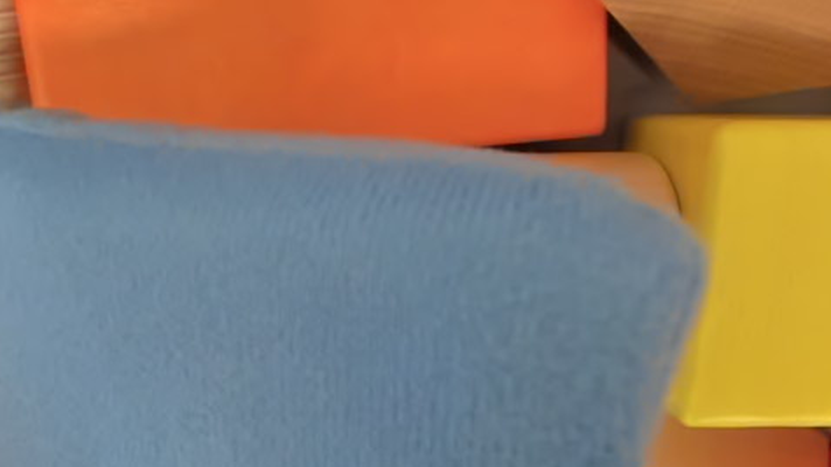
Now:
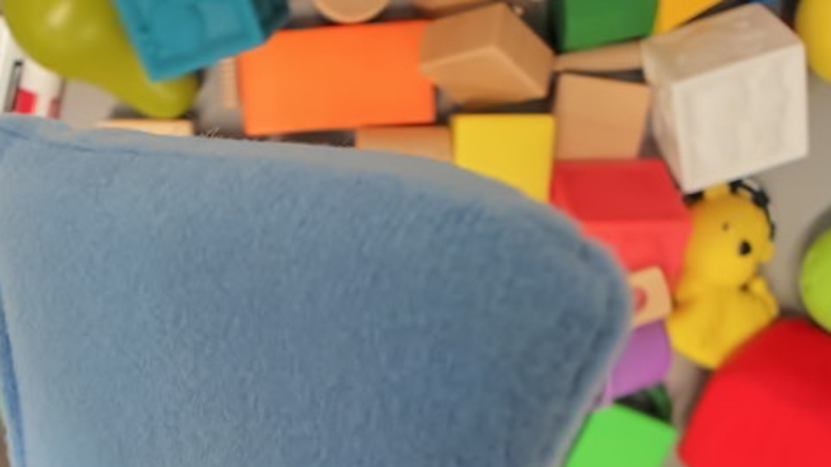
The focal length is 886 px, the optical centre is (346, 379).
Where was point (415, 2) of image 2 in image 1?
out of view
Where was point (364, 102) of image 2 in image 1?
[400, 84]
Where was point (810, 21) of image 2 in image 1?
out of view
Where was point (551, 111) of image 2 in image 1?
out of view
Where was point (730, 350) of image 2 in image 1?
out of view
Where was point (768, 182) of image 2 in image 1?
out of view
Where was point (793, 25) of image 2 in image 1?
out of view
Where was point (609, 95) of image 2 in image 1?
out of view
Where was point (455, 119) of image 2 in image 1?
[700, 137]
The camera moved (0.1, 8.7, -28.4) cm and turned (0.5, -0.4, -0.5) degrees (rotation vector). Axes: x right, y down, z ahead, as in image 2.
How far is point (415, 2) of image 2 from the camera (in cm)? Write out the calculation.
Same point in image 1: out of view, so can't triangulate
Depth by eye ~ 41.0 cm
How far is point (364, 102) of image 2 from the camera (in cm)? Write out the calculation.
Same point in image 1: (400, 84)
Lens distortion: small
Corrected for the turn = (400, 84) rotated by (-0.5, 0.4, 0.5) degrees = (409, 93)
Parallax in x = 409 - 364 = 45 px
Pixels from centre = 409 - 346 = 63 px
Depth = (focal length * move right - pixels from centre * move ahead) / parallax = (886 * 0.1 - 63 * (-28.4)) / 45 = (88.6 - (-1789.2)) / 45 = 1877.8 / 45 = 41.7 cm
